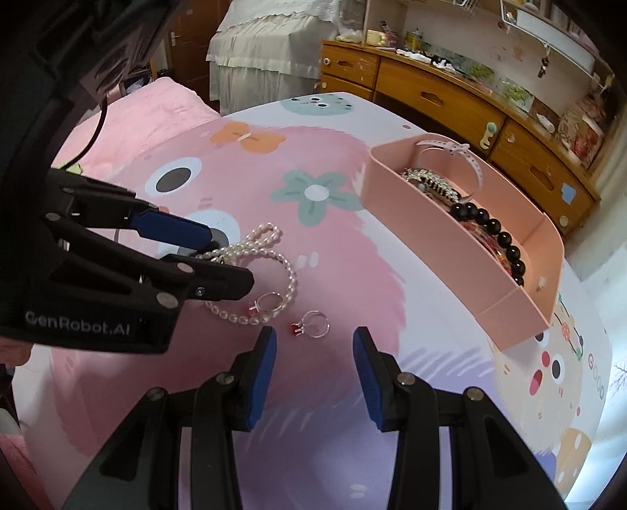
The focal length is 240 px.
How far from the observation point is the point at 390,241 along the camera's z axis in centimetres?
17.4

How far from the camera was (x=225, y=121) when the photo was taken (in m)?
0.280

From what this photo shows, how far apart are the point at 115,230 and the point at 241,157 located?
0.151 metres

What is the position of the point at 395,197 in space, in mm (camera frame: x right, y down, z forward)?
(57, -52, 156)

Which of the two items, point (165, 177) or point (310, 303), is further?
point (165, 177)

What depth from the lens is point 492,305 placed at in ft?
0.410

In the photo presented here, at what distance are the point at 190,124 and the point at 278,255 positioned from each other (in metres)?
0.645

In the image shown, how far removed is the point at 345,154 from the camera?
235 millimetres

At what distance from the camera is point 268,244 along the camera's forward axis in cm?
16.7

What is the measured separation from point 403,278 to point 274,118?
10.86 inches

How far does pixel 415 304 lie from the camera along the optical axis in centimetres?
14.8

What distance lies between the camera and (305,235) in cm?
17.3

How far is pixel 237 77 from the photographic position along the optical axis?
1.163 metres

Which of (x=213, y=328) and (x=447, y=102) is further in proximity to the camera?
(x=447, y=102)

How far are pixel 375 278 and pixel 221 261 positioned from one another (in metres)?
0.105

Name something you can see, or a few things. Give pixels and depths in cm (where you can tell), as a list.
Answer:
- pink cushion (129, 106)
- pink tray (451, 251): 13.9 cm

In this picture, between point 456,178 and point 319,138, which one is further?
point 319,138

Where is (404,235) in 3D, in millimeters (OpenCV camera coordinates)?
(67, -26, 169)
